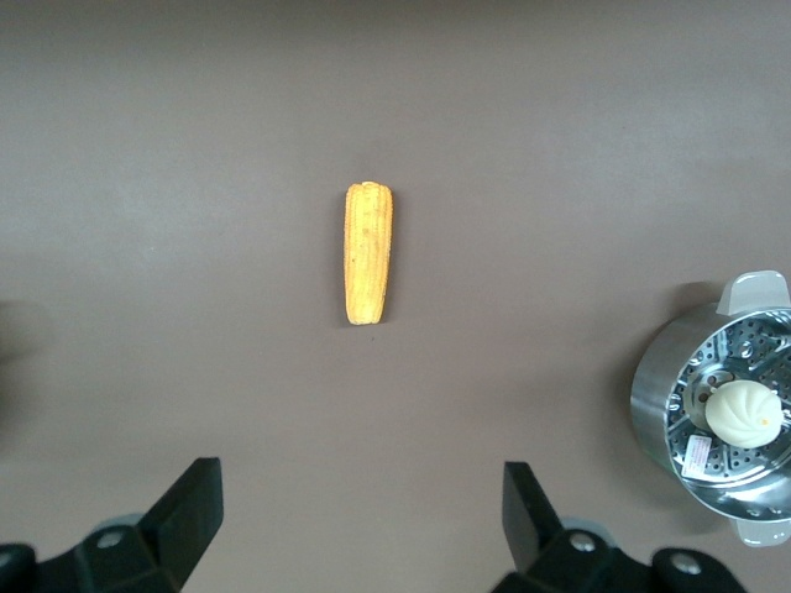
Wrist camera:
In the gripper's frame, where vertically is the corn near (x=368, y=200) compared with the gripper's line of pointing, in mm? Tell me briefly.
Just 122 mm up.
Tell me how much farther the gripper must advance to line up with the corn. Report lengths in mm. Tell me briefly.
Looks like 360 mm.
